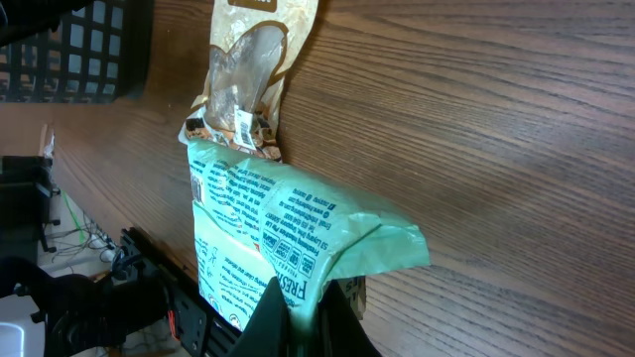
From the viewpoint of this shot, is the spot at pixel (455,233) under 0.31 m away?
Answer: yep
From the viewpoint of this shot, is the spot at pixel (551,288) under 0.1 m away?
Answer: nope
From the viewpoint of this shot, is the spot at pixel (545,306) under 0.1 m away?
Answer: nope
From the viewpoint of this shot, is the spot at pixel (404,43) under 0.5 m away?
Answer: yep
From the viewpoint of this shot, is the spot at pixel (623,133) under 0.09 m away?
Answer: nope
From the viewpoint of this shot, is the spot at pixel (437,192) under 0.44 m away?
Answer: yep
